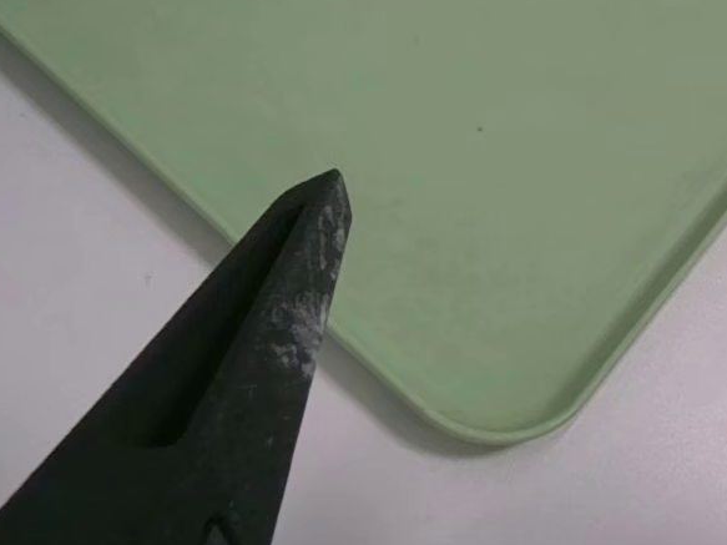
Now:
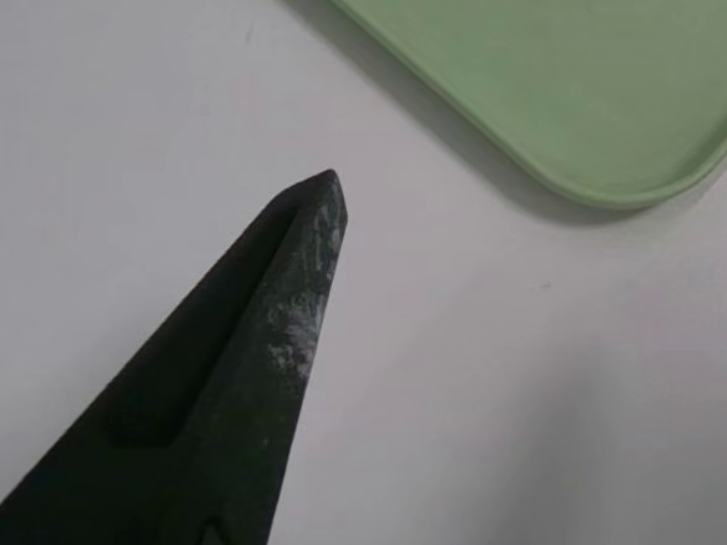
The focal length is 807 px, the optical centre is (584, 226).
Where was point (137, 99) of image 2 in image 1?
[24, 336]
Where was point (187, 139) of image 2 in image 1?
[74, 377]
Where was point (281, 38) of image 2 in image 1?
[177, 276]
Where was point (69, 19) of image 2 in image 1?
out of view
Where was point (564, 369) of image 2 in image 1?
out of view
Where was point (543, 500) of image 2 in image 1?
out of view
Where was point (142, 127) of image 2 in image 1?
[27, 366]
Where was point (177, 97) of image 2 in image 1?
[67, 335]
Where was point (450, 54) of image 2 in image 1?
[342, 294]
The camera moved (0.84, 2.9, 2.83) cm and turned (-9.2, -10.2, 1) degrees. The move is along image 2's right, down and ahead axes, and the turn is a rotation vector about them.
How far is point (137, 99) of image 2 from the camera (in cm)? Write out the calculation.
In image 1: (24, 336)
Lens distortion: too large to triangulate
Depth by eye ≈ 21.1 cm
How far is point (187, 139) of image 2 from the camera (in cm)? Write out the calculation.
In image 1: (74, 377)
Lens distortion: small
Without the rotation = (74, 377) rotated by (9.2, 10.2, -1) degrees = (264, 245)
Shift in y = 245 - 139 = 106 px
Pixels from centre = 245 - 226 = 19 px
Depth = (focal length · move down - pixels from centre · move ahead) / shift = (807 · 2.9 - 19 · 2.83) / 106 = (2340.3 - 53.77) / 106 = 2286.53 / 106 = 21.6 cm
